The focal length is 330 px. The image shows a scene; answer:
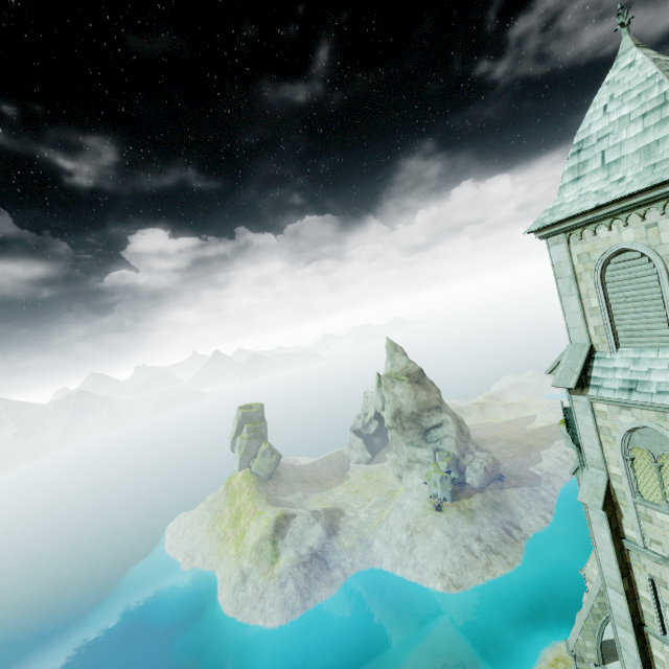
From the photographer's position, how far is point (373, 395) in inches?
3059

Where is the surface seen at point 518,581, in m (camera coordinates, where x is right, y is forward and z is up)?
(25.72, 46.62, -34.46)

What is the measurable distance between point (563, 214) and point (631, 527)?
472 inches

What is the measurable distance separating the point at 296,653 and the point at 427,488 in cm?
3033

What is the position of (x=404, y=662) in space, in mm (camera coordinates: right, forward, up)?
(8852, 42594, -41729)

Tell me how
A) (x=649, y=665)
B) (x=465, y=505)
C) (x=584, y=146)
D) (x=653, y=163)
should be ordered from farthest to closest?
(x=465, y=505) > (x=649, y=665) > (x=584, y=146) > (x=653, y=163)

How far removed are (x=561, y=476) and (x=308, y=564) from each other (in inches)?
1973

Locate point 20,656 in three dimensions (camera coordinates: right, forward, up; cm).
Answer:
(-6045, 6438, -6206)

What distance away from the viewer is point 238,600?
5344 centimetres

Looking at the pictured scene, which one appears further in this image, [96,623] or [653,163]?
[96,623]

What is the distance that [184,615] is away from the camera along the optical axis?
60.7m

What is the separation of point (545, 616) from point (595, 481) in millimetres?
46743

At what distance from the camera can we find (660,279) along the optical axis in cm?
1048

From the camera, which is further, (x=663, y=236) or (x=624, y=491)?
(x=624, y=491)

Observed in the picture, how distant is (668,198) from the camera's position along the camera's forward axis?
9.81m

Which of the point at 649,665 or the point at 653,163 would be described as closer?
the point at 653,163

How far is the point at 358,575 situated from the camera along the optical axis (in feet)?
179

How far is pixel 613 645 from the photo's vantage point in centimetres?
2250

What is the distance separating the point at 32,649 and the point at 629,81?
372 feet

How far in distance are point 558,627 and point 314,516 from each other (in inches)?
1520

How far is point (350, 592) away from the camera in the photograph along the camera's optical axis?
172ft

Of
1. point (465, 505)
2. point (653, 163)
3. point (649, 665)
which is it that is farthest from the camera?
point (465, 505)

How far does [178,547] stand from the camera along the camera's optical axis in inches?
2953
